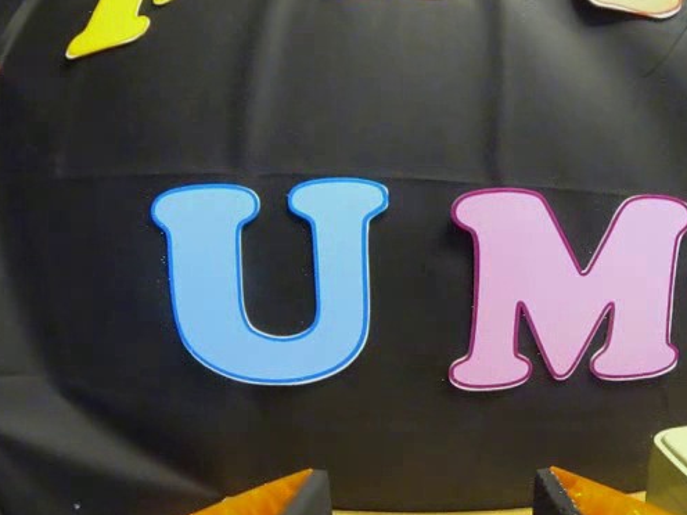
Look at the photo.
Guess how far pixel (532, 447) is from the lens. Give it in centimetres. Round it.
58 centimetres
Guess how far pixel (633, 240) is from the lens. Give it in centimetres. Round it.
52 centimetres
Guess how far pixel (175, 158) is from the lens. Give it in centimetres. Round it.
59 centimetres
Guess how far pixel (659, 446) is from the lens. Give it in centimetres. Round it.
36 centimetres
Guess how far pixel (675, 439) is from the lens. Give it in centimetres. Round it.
35 centimetres
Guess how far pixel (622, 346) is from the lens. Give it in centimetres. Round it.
53 centimetres
